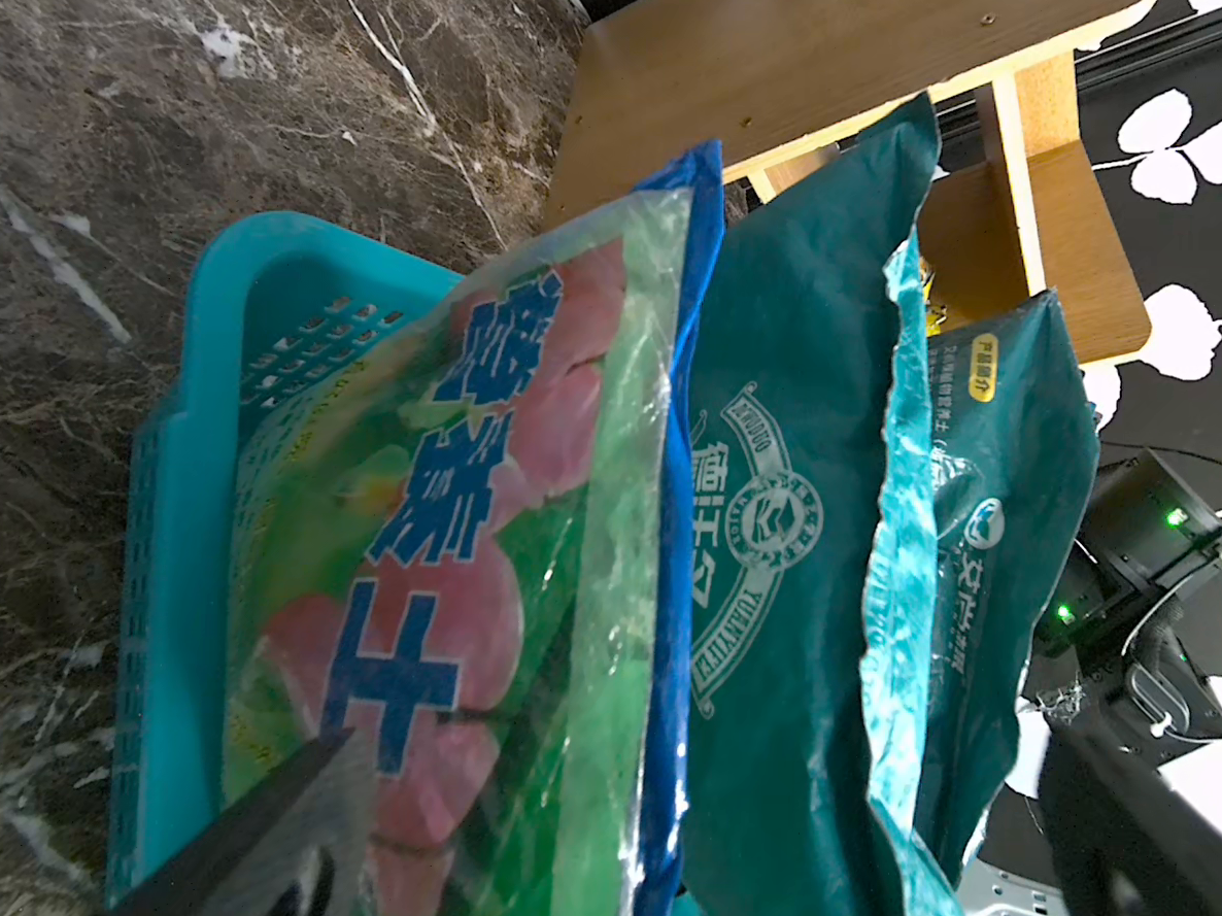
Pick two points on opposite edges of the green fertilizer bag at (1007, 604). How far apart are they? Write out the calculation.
Physical size ≈ 14.9 cm
Opposite edges: (1002, 785), (1016, 309)
Size in pixels = sqrt((1016 - 1002)^2 + (785 - 309)^2) = 476 px
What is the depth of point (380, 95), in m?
0.39
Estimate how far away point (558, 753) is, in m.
0.10
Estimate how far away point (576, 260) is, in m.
0.14
